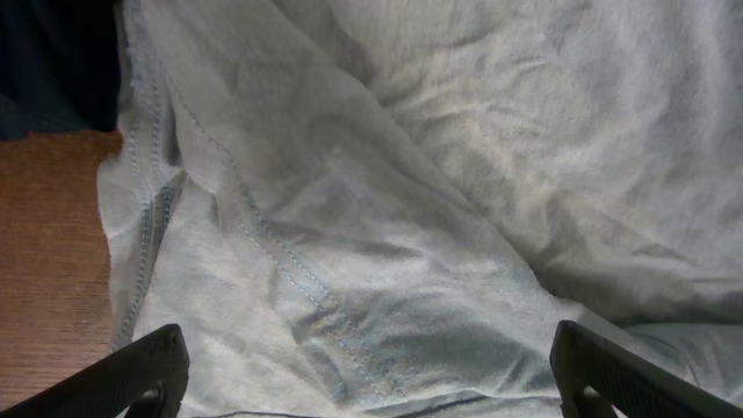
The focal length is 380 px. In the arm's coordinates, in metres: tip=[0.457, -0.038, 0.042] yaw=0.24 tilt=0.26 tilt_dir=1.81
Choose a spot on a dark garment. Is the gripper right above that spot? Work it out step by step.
Dark garment: at (60, 77)
Going straight down, the gripper lands at: (370, 290)
Offset right in the picture ~ -0.085 m
Offset up in the picture ~ 0.066 m
Picture right, in the arm's axes = (cos(yaw), sin(yaw)) = (cos(0.24), sin(0.24)) = (0.971, 0.238)
Picture up, in the arm's axes = (-sin(yaw), cos(yaw)) = (-0.238, 0.971)
Move = offset right * picture right + offset up * picture up = -0.085 * (0.971, 0.238) + 0.066 * (-0.238, 0.971) = (-0.098, 0.044) m
Target = tip + move = (0.457, -0.038) + (-0.098, 0.044) = (0.359, 0.006) m
Distance to move = sqrt((-0.098)**2 + 0.044**2) = 0.107 m
Lined up (within 0.02 m)? 0.107 >= 0.02, so no
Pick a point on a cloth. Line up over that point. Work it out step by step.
Cloth: at (416, 178)
Going straight down, the gripper lands at: (370, 290)
Offset right in the picture ~ 0.015 m
Offset up in the picture ~ 0.039 m
Picture right, in the arm's axes = (cos(yaw), sin(yaw)) = (cos(0.24), sin(0.24)) = (0.971, 0.238)
Picture up, in the arm's axes = (-sin(yaw), cos(yaw)) = (-0.238, 0.971)
Move = offset right * picture right + offset up * picture up = 0.015 * (0.971, 0.238) + 0.039 * (-0.238, 0.971) = (0.005, 0.041) m
Target = tip + move = (0.457, -0.038) + (0.005, 0.041) = (0.462, 0.003) m
Distance to move = sqrt(0.005**2 + 0.041**2) = 0.041 m
Lined up before the move (within 0.02 m)? 0.041 >= 0.02, so no
